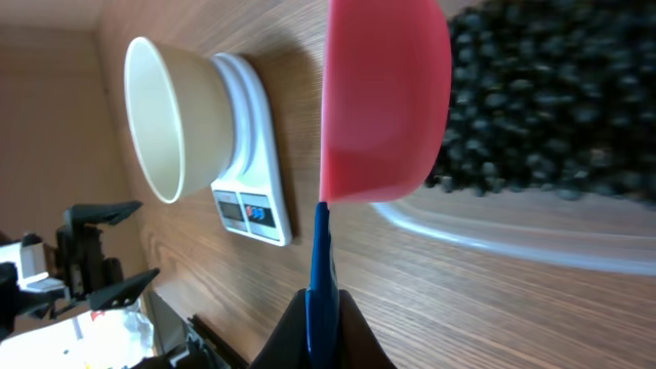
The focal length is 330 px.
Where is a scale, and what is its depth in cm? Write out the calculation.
Location: (247, 188)
Opposite edges: (224, 53), (256, 238)
Size in the image = √((256 - 224)² + (238 - 53)²) = 188 px
Real size ≈ 21.5 cm
Depth = focal length · real size / size in the image = 330 · 21.5 / 188 = 37.7 cm
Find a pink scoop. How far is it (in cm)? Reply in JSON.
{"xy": [387, 52], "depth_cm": 10.0}
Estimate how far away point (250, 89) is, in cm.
33.7
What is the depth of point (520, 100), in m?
0.15
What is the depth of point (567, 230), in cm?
17.6
